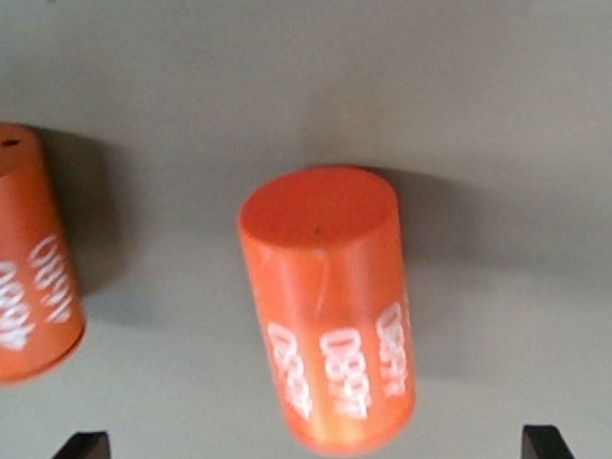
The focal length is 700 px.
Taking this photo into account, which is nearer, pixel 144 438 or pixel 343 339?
pixel 343 339

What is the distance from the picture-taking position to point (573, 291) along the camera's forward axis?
22.0cm

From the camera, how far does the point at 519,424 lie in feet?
0.856

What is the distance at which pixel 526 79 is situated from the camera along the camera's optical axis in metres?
0.184

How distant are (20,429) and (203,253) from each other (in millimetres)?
159

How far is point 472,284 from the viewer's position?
0.229m

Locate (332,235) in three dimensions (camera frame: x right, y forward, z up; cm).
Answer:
(0.8, 18.8, -0.1)

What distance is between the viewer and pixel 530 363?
242 millimetres

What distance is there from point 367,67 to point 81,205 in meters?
0.119

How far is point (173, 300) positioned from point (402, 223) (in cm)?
9.7

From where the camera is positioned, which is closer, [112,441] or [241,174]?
[241,174]

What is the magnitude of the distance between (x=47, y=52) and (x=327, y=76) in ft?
0.292

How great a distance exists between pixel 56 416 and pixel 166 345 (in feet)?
0.276

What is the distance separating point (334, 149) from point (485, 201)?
0.160ft

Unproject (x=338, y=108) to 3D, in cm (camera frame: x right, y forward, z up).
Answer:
(1.0, 20.4, 3.6)

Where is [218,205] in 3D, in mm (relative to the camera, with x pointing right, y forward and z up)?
(-29, 237, 8)

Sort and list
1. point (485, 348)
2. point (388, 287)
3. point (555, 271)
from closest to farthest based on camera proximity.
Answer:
point (388, 287), point (555, 271), point (485, 348)

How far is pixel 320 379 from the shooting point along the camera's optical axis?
20.8cm

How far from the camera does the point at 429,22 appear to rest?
7.14 inches

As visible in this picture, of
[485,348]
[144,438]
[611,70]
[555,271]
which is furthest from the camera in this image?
[144,438]

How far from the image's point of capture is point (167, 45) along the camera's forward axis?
0.677 feet

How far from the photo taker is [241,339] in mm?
272
